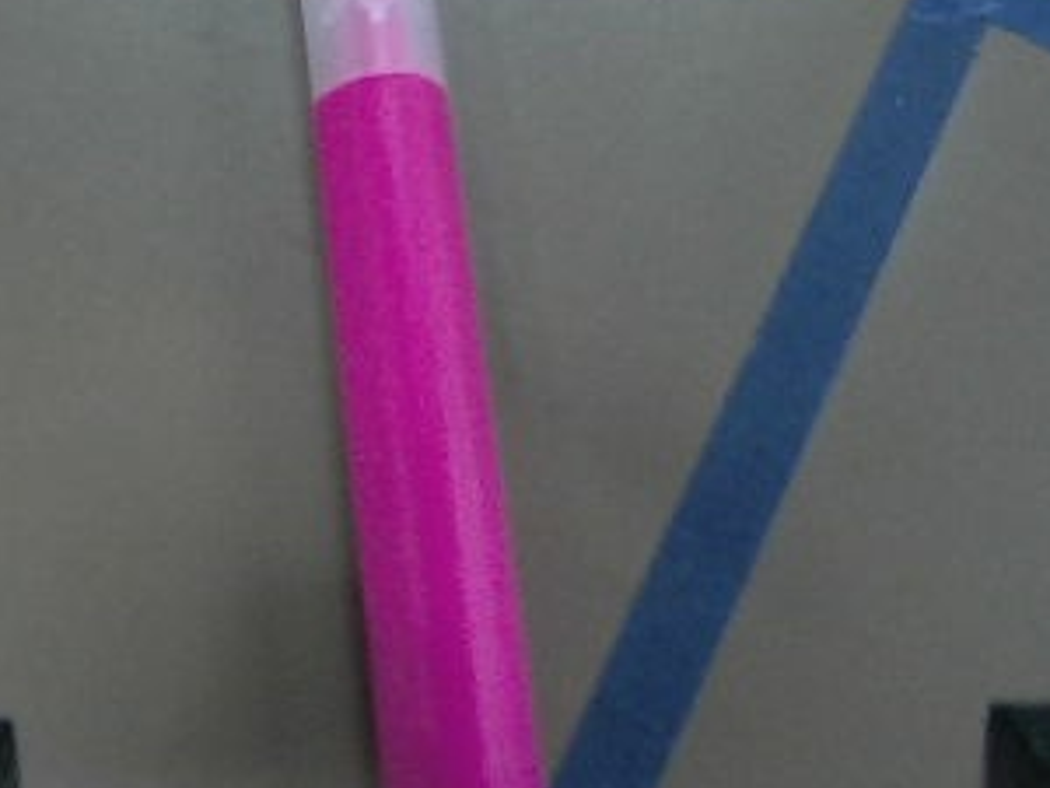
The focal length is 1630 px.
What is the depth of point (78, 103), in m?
0.190
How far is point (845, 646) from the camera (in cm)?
17.4
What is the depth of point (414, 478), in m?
0.166
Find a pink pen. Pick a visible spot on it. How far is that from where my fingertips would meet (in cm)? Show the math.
Where the fingertips would meet: pixel (490, 758), depth ≈ 16.0 cm
Pink pen: pixel (453, 705), depth ≈ 15.9 cm
Forward = object depth − fingertip depth = 15.9 − 16.0 = -0.1 cm
Right of the fingertips ≈ -0.4 cm
Down from the fingertips ≈ -0.6 cm
Total distance = √(forward² + right² + down²) = √((-0.1)² + (-0.4)² + (-0.6)²) = 0.7 cm
